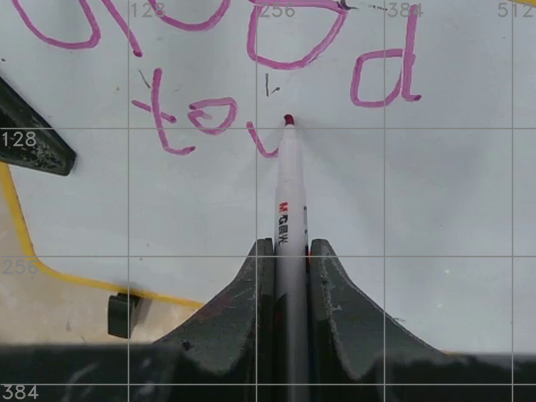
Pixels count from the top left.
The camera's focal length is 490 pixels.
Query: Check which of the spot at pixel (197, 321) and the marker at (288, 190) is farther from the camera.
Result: marker at (288, 190)
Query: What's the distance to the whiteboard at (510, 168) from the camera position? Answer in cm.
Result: 18.2
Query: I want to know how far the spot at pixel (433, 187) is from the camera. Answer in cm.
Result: 19.5
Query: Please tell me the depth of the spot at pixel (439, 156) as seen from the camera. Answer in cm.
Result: 18.3
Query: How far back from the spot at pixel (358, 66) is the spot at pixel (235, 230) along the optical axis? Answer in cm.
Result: 7.2
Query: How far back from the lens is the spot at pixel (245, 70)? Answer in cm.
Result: 17.3
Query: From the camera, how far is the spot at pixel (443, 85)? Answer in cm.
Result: 16.2
